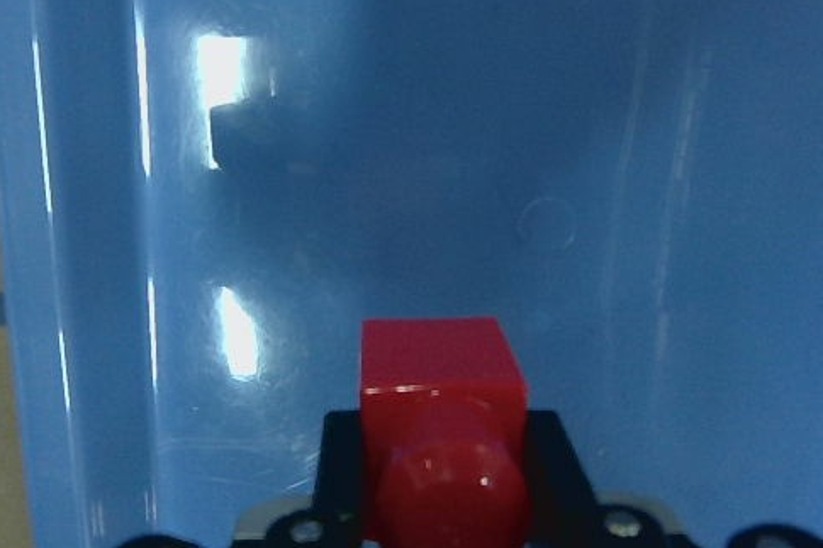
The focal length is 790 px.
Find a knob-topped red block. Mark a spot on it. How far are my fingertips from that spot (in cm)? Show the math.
Where the fingertips would meet: pixel (440, 458), depth ~ 16.0 cm
Knob-topped red block: pixel (440, 380), depth ~ 14.9 cm
Ahead = object depth - fingertip depth = 14.9 - 16.0 = -1.1 cm
Right of the fingertips ~ -0.1 cm
Down from the fingertips ~ -1.9 cm
Total distance = sqrt(ahead**2 + right**2 + down**2) = sqrt((-1.1)**2 + (-0.1)**2 + (-1.9)**2) = 2.2 cm
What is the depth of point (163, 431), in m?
0.222
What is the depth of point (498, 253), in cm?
21.6
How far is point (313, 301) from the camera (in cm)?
21.6
